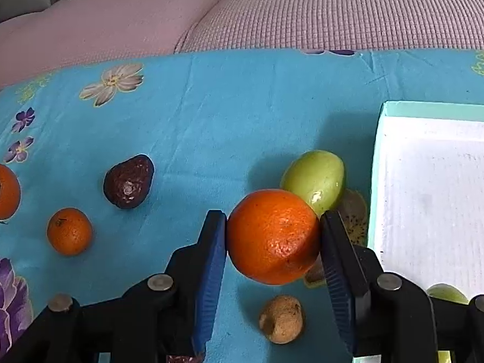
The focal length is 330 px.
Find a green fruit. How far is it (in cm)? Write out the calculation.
Location: (315, 176)
Edges: (295, 161), (340, 195)
Size in pixels = sqrt((340 - 295)^2 + (195 - 161)^2) = 56 px
Actual size: about 3.4 cm
Distance = focal length * actual size / size in pixels = 330 * 3.4 / 56 = 20.0 cm
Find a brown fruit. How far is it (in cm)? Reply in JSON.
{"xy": [128, 181], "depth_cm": 22.1}
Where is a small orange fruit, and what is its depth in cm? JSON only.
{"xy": [272, 230], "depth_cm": 10.5}
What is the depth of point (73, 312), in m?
0.064
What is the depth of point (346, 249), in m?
0.095
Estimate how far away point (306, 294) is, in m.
0.168
